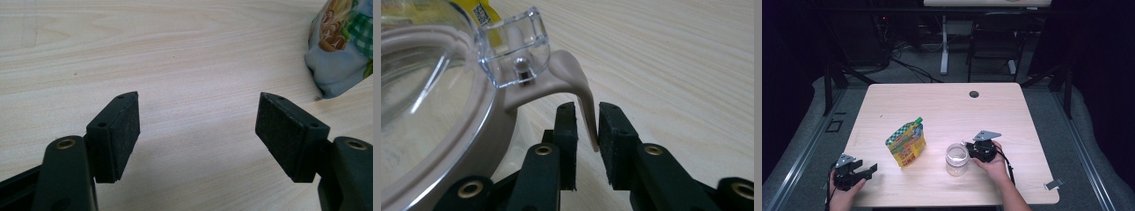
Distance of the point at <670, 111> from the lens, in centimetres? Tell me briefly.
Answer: Close to 15.5 cm.
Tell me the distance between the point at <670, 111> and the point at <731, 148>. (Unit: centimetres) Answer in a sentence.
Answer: I get 4.5 cm.
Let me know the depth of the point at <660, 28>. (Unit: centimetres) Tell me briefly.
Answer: Estimated at 21.7 cm.
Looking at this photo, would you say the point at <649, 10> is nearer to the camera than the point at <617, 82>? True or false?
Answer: False
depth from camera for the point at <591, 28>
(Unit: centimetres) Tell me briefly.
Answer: Approximately 22.8 cm.
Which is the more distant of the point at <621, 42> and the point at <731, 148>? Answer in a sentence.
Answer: The point at <621, 42> is the more distant one.
